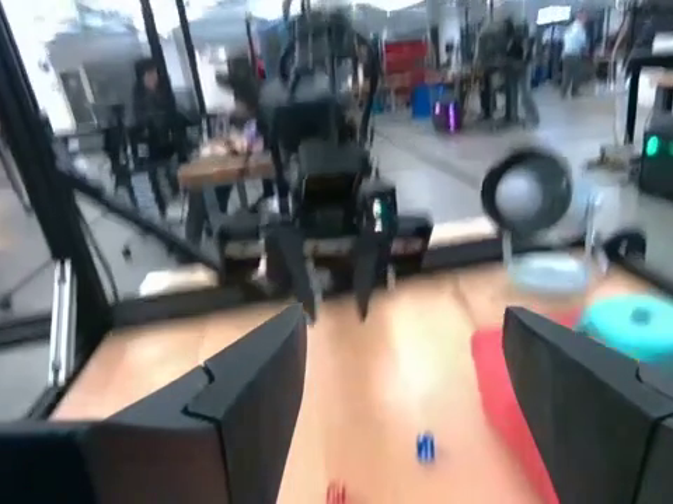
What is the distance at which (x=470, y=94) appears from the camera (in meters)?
5.332

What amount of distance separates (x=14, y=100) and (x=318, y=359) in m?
0.460

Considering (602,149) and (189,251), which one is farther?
(602,149)

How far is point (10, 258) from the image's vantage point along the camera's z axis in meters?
3.320

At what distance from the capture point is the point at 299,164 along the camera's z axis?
14.91 inches

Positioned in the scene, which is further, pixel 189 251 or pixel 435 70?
pixel 435 70

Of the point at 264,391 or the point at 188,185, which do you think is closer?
the point at 264,391

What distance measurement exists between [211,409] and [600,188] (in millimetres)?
4013

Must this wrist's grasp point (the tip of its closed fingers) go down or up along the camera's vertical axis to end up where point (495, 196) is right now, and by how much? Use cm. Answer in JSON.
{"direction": "up", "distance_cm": 8.6}

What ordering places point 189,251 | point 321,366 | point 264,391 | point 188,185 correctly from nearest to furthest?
1. point 264,391
2. point 321,366
3. point 189,251
4. point 188,185

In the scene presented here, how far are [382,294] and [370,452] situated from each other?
0.929 ft

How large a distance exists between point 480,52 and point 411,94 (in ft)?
3.052

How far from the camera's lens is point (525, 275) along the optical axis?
1.982 feet

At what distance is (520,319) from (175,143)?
6.887 feet

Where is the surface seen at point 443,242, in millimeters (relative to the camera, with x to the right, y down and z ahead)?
(177, -15, 741)

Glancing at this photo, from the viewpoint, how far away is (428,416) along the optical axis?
410mm

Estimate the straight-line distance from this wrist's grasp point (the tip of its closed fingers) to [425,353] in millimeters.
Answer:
410

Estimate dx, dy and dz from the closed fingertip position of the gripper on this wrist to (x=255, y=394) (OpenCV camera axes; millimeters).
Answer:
(-31, 4, -37)

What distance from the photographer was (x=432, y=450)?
1.213ft

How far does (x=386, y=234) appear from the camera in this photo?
1.265ft

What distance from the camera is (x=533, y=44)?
4949mm

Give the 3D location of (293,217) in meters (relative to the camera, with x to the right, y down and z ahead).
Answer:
(-0.034, -0.028, 0.378)

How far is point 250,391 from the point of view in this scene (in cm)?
7.0

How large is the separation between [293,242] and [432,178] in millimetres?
3809

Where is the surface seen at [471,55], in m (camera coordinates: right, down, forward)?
(1.582, -2.299, 5.189)

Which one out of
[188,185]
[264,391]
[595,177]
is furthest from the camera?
[595,177]

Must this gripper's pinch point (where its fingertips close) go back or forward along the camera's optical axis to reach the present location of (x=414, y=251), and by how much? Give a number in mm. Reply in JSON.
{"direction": "forward", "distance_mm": 299}
